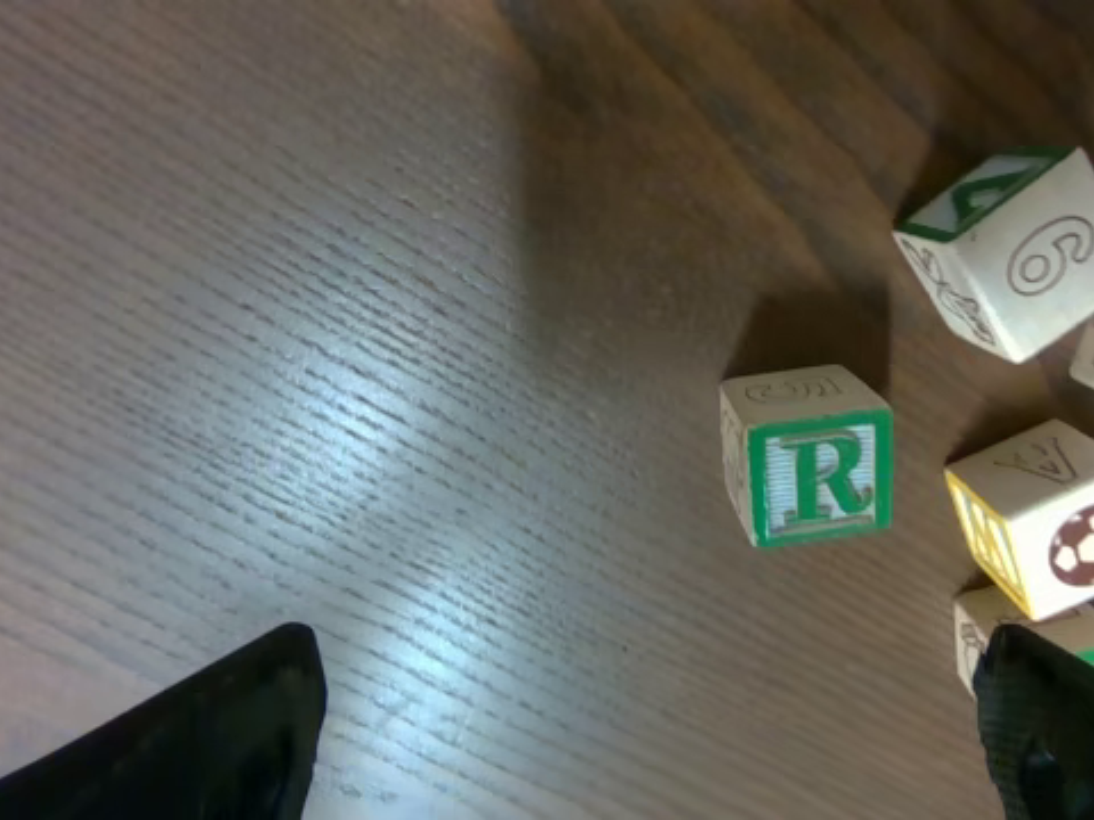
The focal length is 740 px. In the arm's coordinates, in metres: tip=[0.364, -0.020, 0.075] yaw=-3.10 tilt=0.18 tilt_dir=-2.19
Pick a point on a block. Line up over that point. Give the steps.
Block: at (1015, 247)
Spot straight below the gripper: (599, 442)
Gap right in the picture ~ 0.076 m
Gap up in the picture ~ 0.049 m
Picture right, in the arm's axes = (cos(yaw), sin(yaw)) = (cos(-3.10), sin(-3.10)) = (-0.999, -0.042)
Picture up, in the arm's axes = (-sin(yaw), cos(yaw)) = (0.042, -0.999)
Move = gap right * picture right + gap up * picture up = 0.076 * (-0.999, -0.042) + 0.049 * (0.042, -0.999) = (-0.074, -0.052) m
Target = tip + move = (0.364, -0.020) + (-0.074, -0.052) = (0.290, -0.072) m
Distance to move = sqrt((-0.074)**2 + (-0.052)**2) = 0.090 m
Lined up before moving (within 0.02 m)? 0.090 >= 0.02, so no
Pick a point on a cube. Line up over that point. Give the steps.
Cube: at (1044, 490)
Spot straight below the gripper: (599, 442)
Gap right in the picture ~ 0.095 m
Gap up in the picture ~ -0.003 m
Picture right, in the arm's axes = (cos(yaw), sin(yaw)) = (cos(-3.10), sin(-3.10)) = (-0.999, -0.042)
Picture up, in the arm's axes = (-sin(yaw), cos(yaw)) = (0.042, -0.999)
Move = gap right * picture right + gap up * picture up = 0.095 * (-0.999, -0.042) + (-0.003) * (0.042, -0.999) = (-0.095, -0.001) m
Target = tip + move = (0.364, -0.020) + (-0.095, -0.001) = (0.269, -0.021) m
Distance to move = sqrt((-0.095)**2 + (-0.001)**2) = 0.095 m
Lined up before moving (within 0.02 m)? 0.095 >= 0.02, so no
